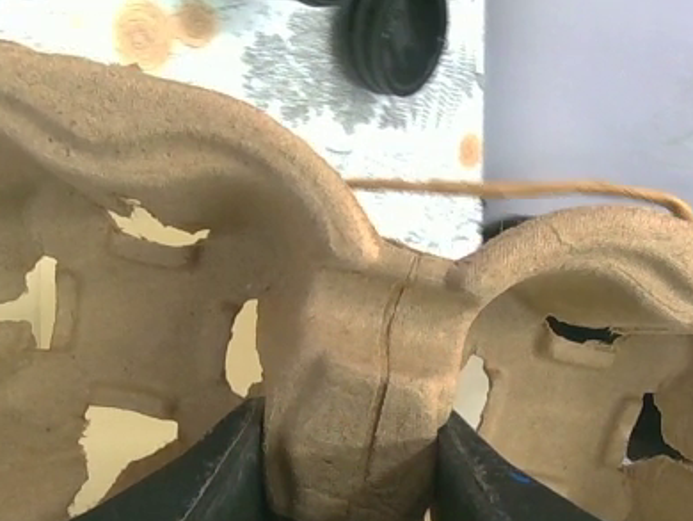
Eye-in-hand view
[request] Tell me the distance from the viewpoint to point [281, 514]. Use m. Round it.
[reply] 0.13 metres
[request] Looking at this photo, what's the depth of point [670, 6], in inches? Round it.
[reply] 24 inches
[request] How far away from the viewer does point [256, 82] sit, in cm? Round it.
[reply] 52 centimetres
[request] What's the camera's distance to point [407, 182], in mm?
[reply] 637 millimetres
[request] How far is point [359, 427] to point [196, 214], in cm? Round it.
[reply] 5 centimetres
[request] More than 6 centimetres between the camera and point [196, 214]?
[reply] Yes
